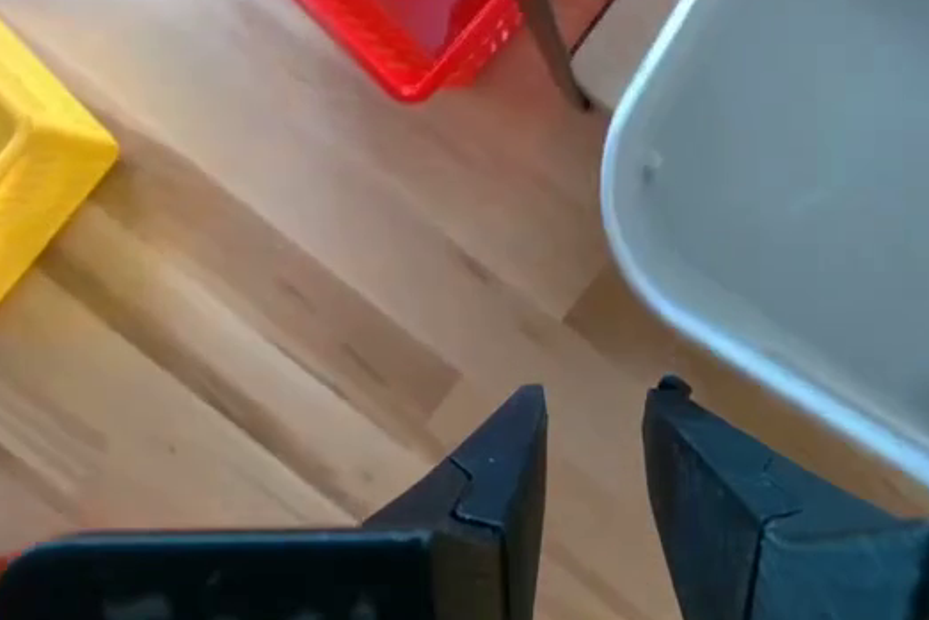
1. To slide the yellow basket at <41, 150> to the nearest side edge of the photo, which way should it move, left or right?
Left
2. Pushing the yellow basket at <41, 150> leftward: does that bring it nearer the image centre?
No
